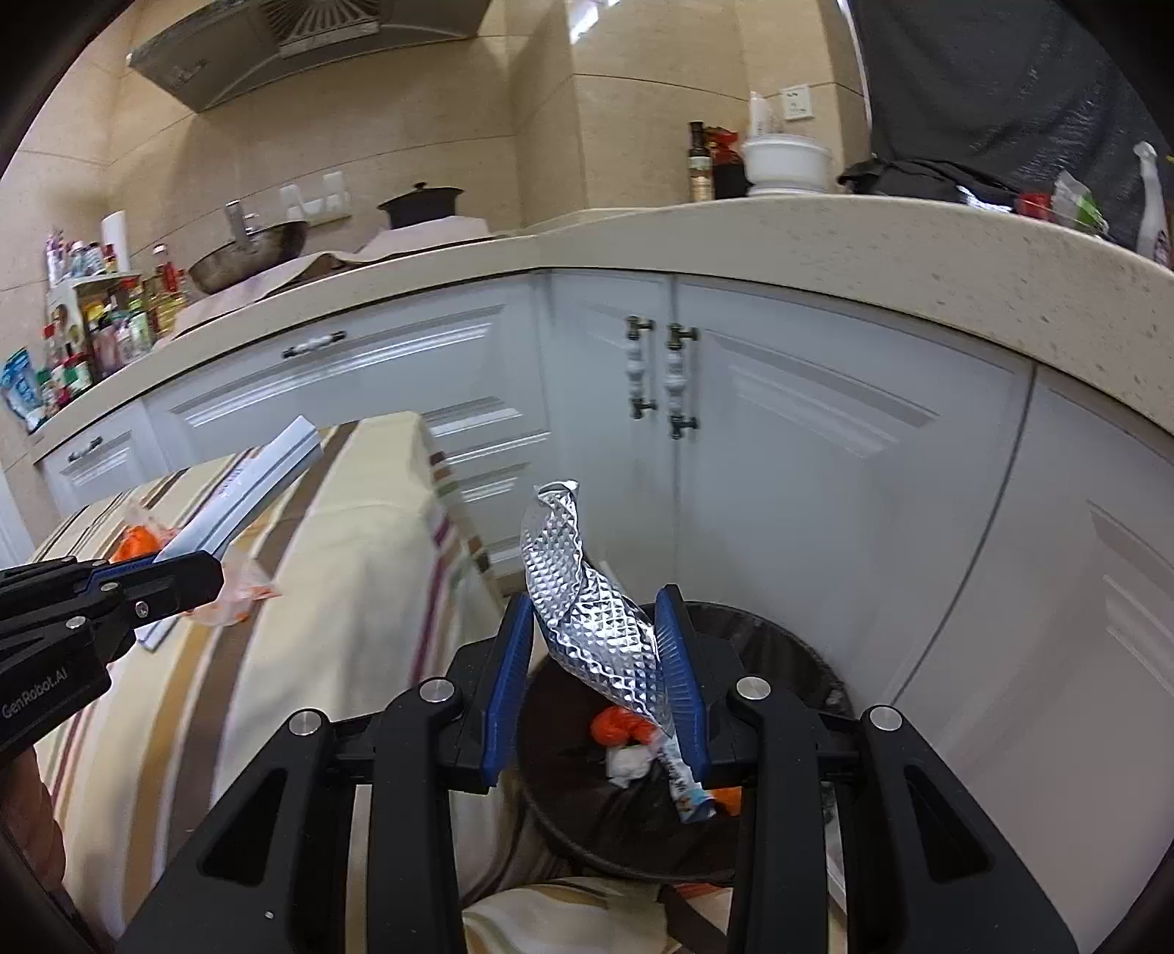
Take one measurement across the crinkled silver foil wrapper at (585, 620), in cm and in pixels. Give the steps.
True span: about 2.5 cm
Opposite edges: (546, 641), (627, 598)
Apparent span = sqrt((627 - 546)^2 + (641 - 598)^2) = 92 px
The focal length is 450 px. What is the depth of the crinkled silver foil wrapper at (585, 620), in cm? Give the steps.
Depth = focal length * true span / apparent span = 450 * 2.5 / 92 = 12.2 cm
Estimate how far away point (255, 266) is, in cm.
64.5
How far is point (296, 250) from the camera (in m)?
0.737
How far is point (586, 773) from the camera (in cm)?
37.0
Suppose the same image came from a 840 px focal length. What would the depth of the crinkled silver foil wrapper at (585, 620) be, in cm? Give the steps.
Depth = focal length * true span / apparent span = 840 * 2.5 / 92 = 22.8 cm
